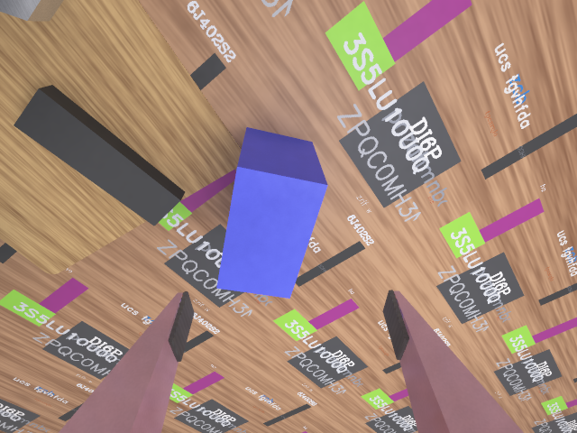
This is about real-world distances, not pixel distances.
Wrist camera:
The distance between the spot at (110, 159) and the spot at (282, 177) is 13 centimetres.
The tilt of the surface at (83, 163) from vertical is 90 deg.
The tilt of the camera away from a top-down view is 31 deg.
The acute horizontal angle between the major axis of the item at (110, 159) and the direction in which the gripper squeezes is 48 deg.
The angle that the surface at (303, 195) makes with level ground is 0 deg.
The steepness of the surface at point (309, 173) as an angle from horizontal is 90 deg.
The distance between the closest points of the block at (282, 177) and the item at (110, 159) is 4 centimetres.
